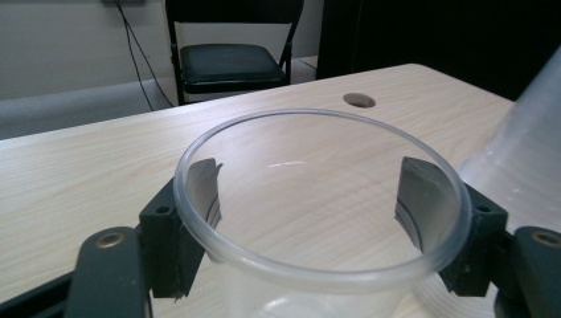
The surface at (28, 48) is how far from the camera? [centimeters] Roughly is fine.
About 100 cm.
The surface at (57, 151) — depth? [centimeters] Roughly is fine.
The depth is 28 cm.
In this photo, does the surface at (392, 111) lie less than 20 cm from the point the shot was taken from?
no
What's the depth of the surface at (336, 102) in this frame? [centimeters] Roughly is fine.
The camera is 42 cm from the surface at (336, 102).
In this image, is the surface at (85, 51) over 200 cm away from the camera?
no
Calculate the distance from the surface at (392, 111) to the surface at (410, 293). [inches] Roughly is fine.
Close to 11 in.
